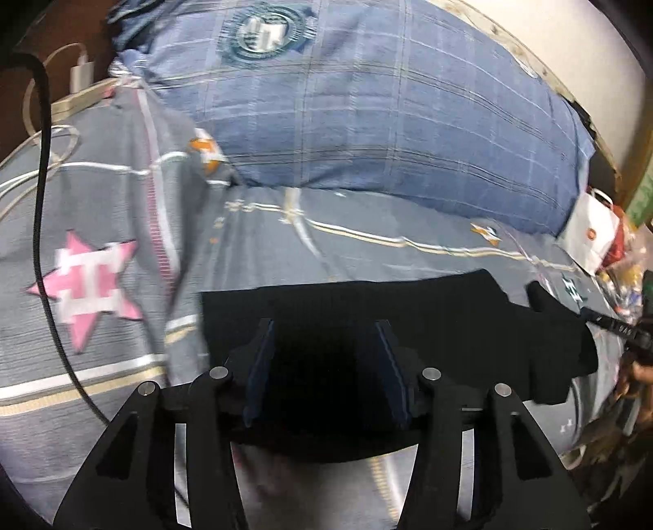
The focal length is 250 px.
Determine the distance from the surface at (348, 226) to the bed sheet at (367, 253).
5.7 centimeters.
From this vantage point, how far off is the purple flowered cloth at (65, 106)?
No purple flowered cloth visible.
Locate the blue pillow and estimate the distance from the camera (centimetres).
(388, 122), 37.1 centimeters
